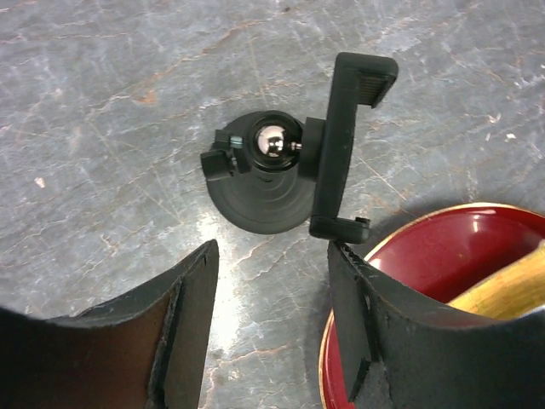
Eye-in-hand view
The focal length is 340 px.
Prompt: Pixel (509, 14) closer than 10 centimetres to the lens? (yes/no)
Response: No.

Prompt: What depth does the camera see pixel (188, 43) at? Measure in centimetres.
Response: 31 centimetres.

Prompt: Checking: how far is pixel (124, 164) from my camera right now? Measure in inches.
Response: 12 inches.

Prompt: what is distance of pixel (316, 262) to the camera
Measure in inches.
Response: 13 inches.

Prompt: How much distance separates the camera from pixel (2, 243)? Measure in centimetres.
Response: 31 centimetres.

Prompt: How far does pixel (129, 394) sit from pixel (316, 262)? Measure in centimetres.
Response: 27 centimetres.

